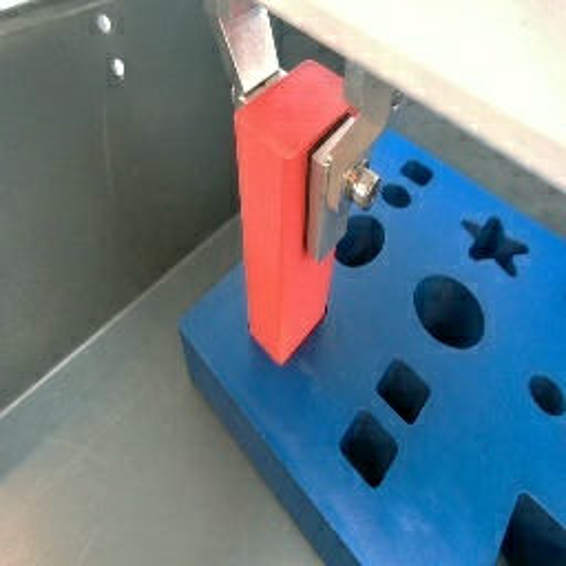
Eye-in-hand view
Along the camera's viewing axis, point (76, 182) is 8.6 inches out.
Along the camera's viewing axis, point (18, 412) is 8.6 inches out.
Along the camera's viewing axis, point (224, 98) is 10.8 inches out.
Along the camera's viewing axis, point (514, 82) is 2.5 inches out.
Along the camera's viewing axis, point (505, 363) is 7.6 inches out.
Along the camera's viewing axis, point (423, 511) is 6.1 inches out.
